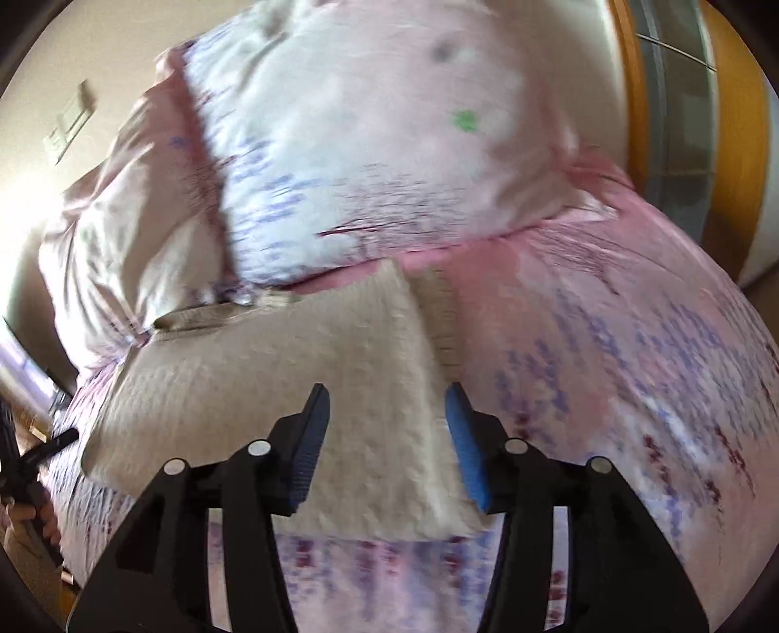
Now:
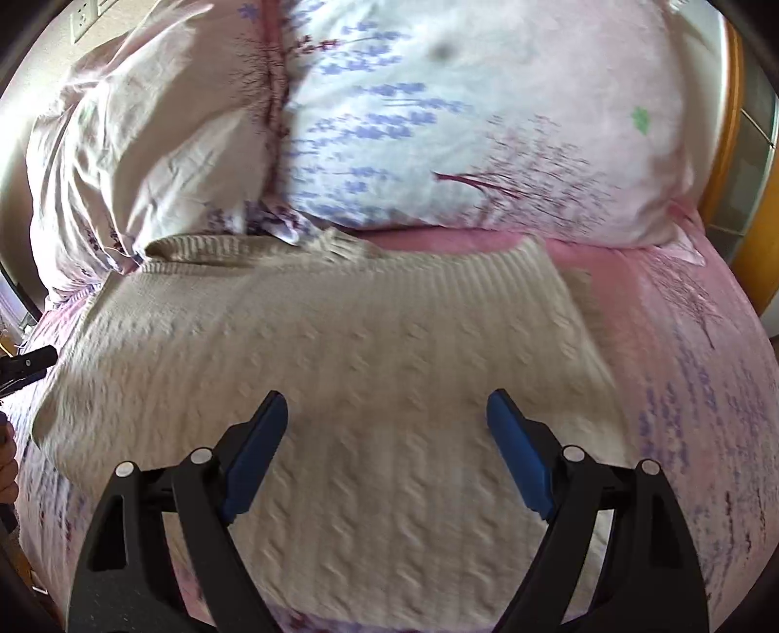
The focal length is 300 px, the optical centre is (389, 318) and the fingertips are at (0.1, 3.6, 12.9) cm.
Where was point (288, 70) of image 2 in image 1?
[215, 182]
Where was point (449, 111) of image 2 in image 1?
[311, 188]
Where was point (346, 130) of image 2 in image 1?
[257, 220]
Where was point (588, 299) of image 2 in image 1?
[433, 292]
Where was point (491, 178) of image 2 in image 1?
[353, 224]
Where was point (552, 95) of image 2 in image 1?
[375, 143]
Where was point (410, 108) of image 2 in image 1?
[287, 194]
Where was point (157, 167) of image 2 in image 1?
[148, 268]
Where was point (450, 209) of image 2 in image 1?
[336, 254]
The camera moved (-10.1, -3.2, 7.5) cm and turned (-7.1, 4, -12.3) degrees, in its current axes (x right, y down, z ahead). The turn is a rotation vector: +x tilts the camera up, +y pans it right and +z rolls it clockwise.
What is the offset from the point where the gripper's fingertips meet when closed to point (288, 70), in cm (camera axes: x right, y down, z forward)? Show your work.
Same point in image 1: (215, 182)
Lens distortion: too large to triangulate
Depth ≈ 17.9 cm
Right of the camera ≈ -8.6 cm
Down from the camera ≈ -21.1 cm
From the fingertips = (right, down, depth) − fingertips = (-8.6, -21.1, 17.9) − (0.1, 3.6, 12.9) = (-8.7, -24.7, 5.0) cm
Would closing now pinch that exact spot? no
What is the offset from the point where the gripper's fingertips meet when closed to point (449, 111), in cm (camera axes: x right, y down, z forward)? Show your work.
Same point in image 1: (311, 188)
Lens distortion: too large to triangulate
Depth ≈ 16.2 cm
Right of the camera ≈ 4.0 cm
Down from the camera ≈ -13.7 cm
From the fingertips = (right, down, depth) − fingertips = (4.0, -13.7, 16.2) − (0.1, 3.6, 12.9) = (3.9, -17.3, 3.3) cm
Would closing now pinch that exact spot? no
